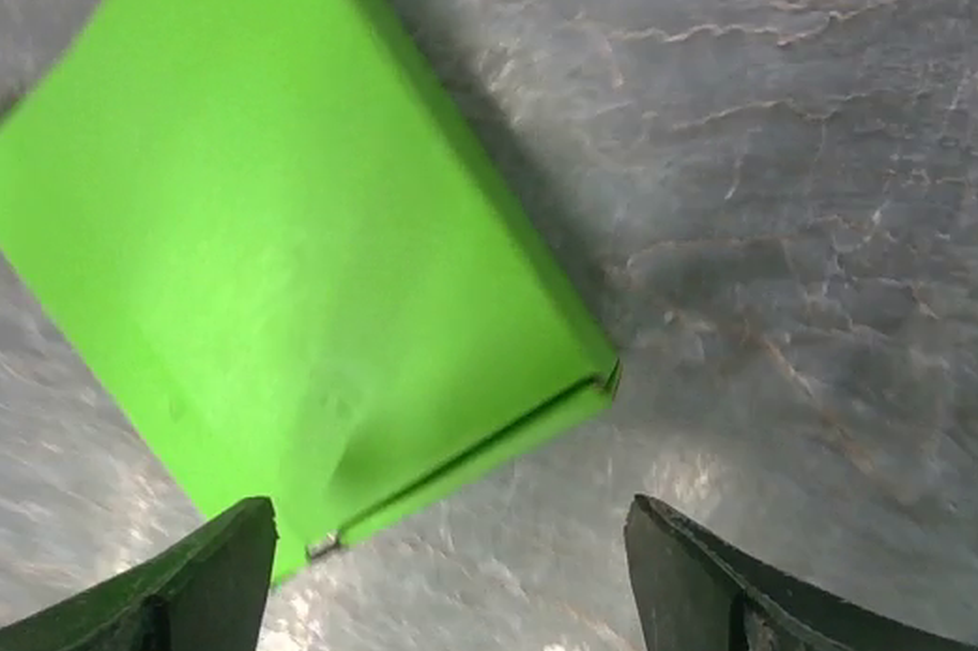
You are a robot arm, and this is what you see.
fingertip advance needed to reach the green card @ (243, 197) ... 6 cm
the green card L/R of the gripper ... left
